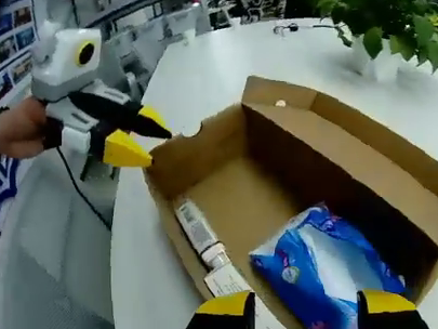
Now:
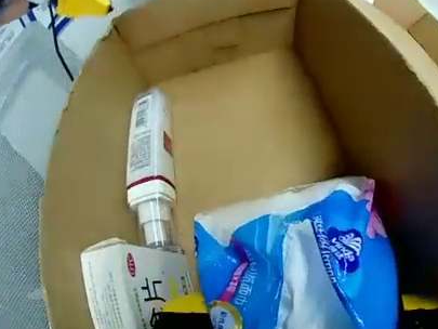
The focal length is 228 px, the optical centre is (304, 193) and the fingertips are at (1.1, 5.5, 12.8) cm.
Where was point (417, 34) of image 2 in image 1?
[318, 108]
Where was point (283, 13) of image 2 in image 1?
[239, 132]
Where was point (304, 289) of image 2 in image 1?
[316, 247]
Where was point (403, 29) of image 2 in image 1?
[308, 110]
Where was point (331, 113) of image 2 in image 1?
[287, 180]
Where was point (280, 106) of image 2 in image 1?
[255, 188]
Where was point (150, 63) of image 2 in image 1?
[171, 185]
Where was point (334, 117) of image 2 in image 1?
[289, 183]
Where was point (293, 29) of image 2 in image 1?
[246, 139]
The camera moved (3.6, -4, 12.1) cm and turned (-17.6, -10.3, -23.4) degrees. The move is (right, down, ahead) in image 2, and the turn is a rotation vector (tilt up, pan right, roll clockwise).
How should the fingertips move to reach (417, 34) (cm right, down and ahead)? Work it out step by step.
In image 1: (318, 108)
Lens distortion: too large to triangulate
Depth by eye ≈ 18.0 cm
Right of the camera ≈ 12.3 cm
Down from the camera ≈ -17.2 cm
From the fingertips = (right, down, depth) - fingertips = (12.3, -17.2, 18.0) - (1.1, 5.5, 12.8) = (11.2, -22.7, 5.2) cm
Between the fingers? no
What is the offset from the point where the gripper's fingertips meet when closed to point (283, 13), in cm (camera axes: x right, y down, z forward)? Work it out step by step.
In image 1: (239, 132)
Lens distortion: large, but it mostly cancels out here
Corrected for the turn = (239, 132) rotated by (17.6, 10.3, 23.4) degrees = (323, 36)
Parallax in x = 323 - 283 = 40 px
Pixels from centre = 323 - 304 = 19 px
Depth = (focal length · move right - pixels from centre · move ahead) / parallax = (228 · 3.6 - 19 · 12.1) / 40 = (820.8 - 229.9) / 40 = 590.9 / 40 = 14.8 cm
Right of the camera ≈ -1.8 cm
Down from the camera ≈ -15.1 cm
From the fingertips = (right, down, depth) - fingertips = (-1.8, -15.1, 14.8) - (1.1, 5.5, 12.8) = (-2.9, -20.6, 2.0) cm
Between the fingers? no
